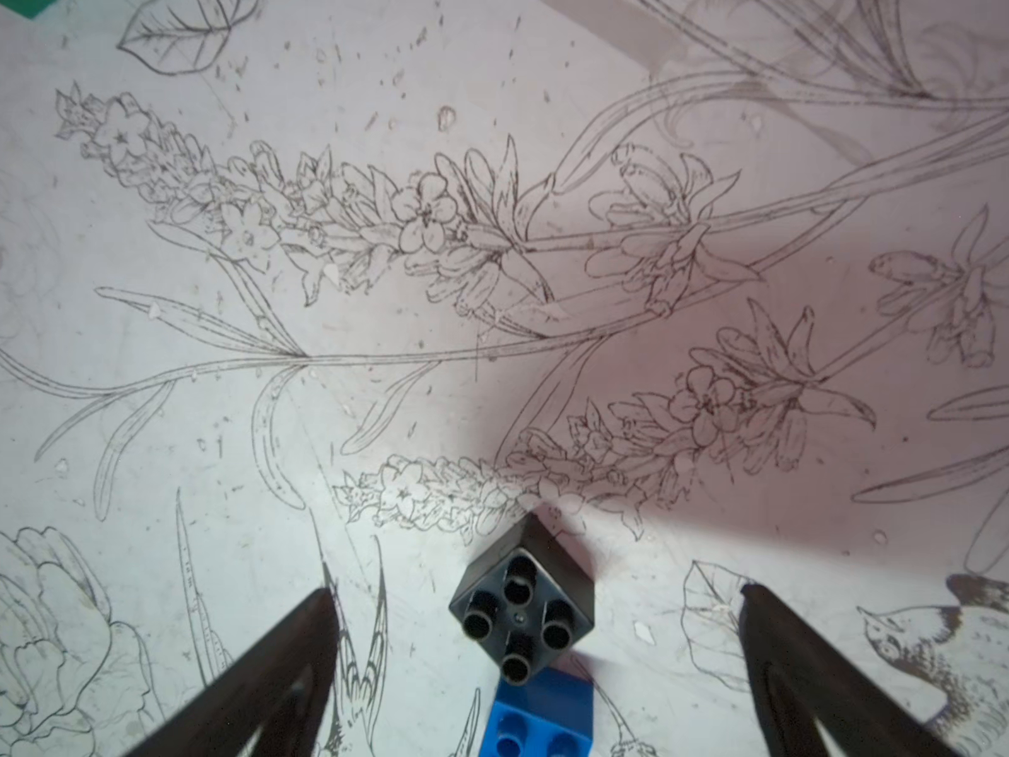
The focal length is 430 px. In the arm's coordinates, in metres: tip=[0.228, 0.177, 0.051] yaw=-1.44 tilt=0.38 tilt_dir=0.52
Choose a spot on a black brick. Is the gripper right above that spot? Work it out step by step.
Black brick: pixel (522, 616)
Spot straight below the gripper: (560, 520)
Error right in the image ≈ -0.009 m
Error up in the image ≈ -0.019 m
Image right, in the arm's axes = (cos(yaw), sin(yaw)) = (cos(-1.44), sin(-1.44)) = (0.130, -0.991)
Image up, in the arm's axes = (-sin(yaw), cos(yaw)) = (0.991, 0.130)
Move = error right × image right + error up × image up = -0.009 × (0.130, -0.991) + (-0.019) × (0.991, 0.130) = (-0.020, 0.006) m
Target = tip + move = (0.228, 0.177) + (-0.020, 0.006) = (0.208, 0.183) m
Distance to move = √((-0.020)² + 0.006²) = 0.021 m
Lined up (within 0.02 m)? 0.021 ≥ 0.02, so no
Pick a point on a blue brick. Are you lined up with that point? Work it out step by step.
Blue brick: pixel (542, 721)
Spot straight below the gripper: (560, 520)
Error right in the image ≈ -0.003 m
Error up in the image ≈ -0.052 m
Image right, in the arm's axes = (cos(yaw), sin(yaw)) = (cos(-1.44), sin(-1.44)) = (0.130, -0.991)
Image up, in the arm's axes = (-sin(yaw), cos(yaw)) = (0.991, 0.130)
Move = error right × image right + error up × image up = -0.003 × (0.130, -0.991) + (-0.052) × (0.991, 0.130) = (-0.052, -0.004) m
Target = tip + move = (0.228, 0.177) + (-0.052, -0.004) = (0.176, 0.173) m
Distance to move = √((-0.052)² + (-0.004)²) = 0.052 m
Lined up (within 0.02 m)? 0.052 ≥ 0.02, so no
